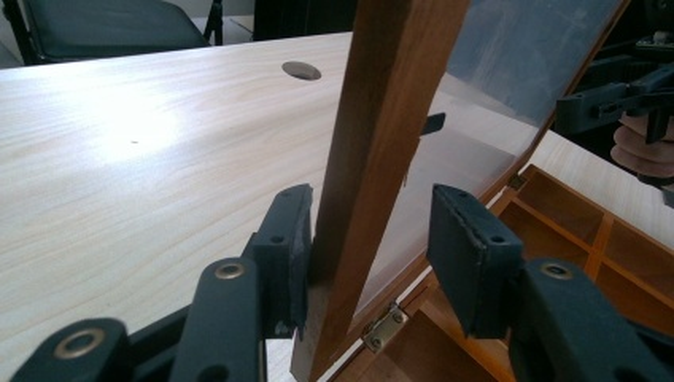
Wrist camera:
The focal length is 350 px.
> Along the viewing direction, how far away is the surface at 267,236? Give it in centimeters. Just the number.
7.6
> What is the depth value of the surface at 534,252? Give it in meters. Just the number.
0.238
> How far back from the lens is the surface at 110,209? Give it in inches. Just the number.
8.4
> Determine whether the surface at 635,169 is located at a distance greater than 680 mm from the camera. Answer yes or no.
no
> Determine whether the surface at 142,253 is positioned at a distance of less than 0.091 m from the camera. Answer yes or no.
no
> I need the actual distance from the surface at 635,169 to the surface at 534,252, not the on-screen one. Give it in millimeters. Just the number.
128
